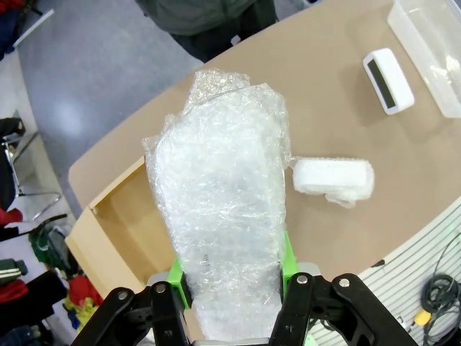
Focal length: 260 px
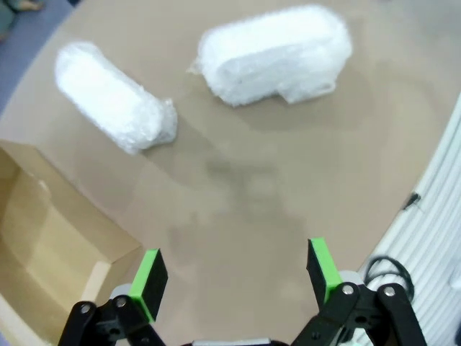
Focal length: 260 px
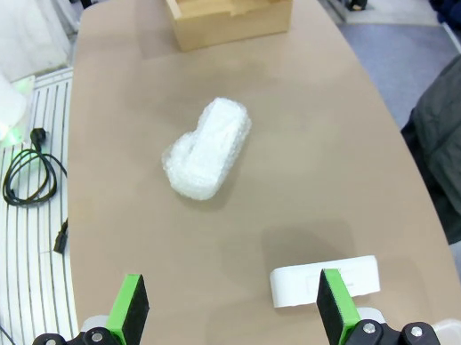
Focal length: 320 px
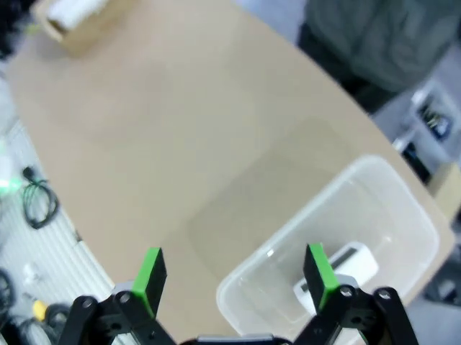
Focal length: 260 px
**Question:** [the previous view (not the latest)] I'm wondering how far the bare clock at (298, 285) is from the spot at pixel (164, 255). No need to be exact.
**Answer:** Roughly 0.20 m

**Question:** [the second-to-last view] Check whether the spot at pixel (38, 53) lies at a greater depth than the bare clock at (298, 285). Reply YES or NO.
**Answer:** YES

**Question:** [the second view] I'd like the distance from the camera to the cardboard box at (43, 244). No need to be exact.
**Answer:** Roughly 0.32 m

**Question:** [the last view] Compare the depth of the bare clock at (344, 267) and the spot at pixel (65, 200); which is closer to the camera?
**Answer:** The bare clock at (344, 267)

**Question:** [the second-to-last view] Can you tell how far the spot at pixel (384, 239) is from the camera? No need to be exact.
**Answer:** Roughly 0.46 m

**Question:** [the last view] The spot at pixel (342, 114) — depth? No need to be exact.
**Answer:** Roughly 0.46 m

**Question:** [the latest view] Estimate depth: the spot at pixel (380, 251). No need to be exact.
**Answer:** Roughly 0.42 m

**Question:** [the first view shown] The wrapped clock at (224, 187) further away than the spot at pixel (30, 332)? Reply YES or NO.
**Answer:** NO

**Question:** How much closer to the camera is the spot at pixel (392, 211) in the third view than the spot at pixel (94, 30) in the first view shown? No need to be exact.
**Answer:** 1.08 m

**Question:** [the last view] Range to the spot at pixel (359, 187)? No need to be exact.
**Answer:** Roughly 0.44 m

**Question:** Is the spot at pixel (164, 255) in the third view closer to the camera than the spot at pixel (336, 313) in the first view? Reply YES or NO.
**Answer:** NO

